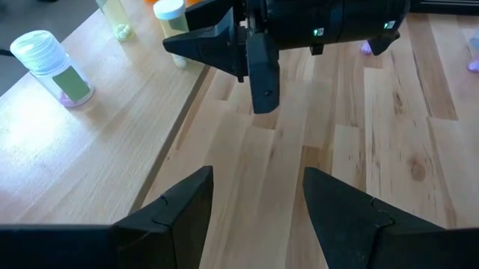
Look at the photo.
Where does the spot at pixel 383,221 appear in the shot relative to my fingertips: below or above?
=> In the shot, the spot at pixel 383,221 is below the fingertips.
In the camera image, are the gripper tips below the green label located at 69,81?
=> Yes.
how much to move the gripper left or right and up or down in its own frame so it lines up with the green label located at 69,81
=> The gripper should go 16.0 cm to the left and 2.9 cm up.
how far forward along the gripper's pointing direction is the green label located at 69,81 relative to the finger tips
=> 11.6 cm forward.
